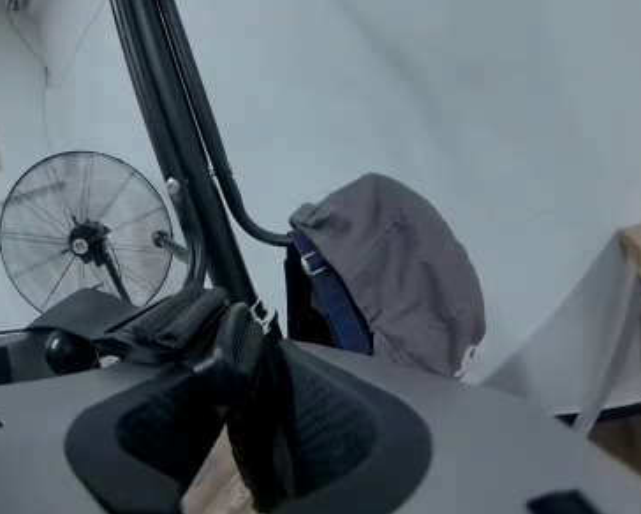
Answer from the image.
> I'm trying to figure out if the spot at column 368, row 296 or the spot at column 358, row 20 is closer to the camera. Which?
spot at column 368, row 296
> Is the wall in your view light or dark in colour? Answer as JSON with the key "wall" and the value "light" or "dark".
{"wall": "light"}
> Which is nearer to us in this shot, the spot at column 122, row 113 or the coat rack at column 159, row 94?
coat rack at column 159, row 94
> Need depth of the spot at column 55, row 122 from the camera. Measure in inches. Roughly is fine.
46
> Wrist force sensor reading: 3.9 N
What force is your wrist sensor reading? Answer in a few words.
3.9 N
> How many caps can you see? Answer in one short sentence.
I can see one cap.
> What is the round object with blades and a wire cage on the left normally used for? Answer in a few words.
Blowing air to cool people
